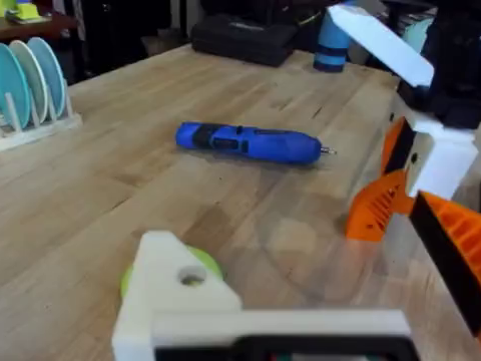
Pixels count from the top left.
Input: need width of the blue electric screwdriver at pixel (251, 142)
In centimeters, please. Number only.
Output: 4.3
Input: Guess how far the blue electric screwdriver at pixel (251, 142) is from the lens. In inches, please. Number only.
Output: 19.7
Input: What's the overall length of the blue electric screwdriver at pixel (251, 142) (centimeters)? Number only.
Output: 23.4
